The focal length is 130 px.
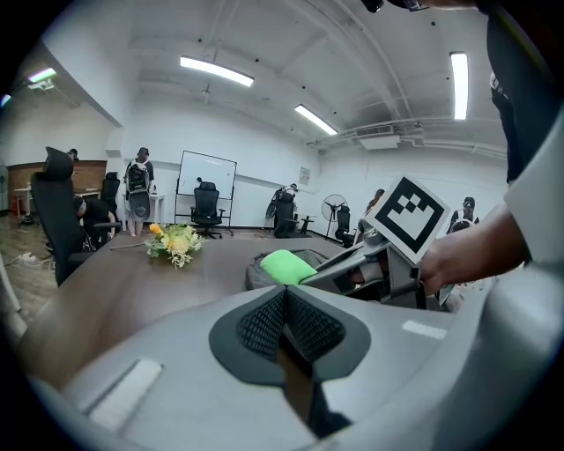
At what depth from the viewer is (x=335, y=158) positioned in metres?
4.045

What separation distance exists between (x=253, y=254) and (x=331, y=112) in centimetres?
367.3

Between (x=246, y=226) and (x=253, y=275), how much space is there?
3.427 meters

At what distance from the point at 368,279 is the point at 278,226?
79.42 inches

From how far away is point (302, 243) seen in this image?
31.24 inches

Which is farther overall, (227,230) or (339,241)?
(339,241)

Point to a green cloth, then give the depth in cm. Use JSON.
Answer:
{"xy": [285, 263], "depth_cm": 19.0}

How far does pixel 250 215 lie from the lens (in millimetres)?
3576

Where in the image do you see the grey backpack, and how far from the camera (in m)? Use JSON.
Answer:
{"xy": [255, 271], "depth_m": 0.295}

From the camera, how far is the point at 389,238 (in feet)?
0.329

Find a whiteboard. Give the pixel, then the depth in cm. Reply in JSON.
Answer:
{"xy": [218, 168], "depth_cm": 259.8}

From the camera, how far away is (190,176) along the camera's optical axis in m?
2.294

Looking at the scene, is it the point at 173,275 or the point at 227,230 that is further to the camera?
the point at 227,230

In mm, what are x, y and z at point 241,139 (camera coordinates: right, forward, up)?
(-1046, 2918, 2050)

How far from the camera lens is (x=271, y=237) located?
3369 millimetres

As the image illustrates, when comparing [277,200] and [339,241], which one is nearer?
[277,200]

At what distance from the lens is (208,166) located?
8.100ft

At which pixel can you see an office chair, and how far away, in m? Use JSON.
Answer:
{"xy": [207, 209], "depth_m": 2.448}

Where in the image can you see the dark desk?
[122, 290]

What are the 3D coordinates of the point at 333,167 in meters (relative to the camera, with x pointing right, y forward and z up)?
(1.650, 4.104, 1.807)

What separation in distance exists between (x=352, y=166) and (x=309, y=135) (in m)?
1.620

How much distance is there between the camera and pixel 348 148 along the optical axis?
3641 millimetres
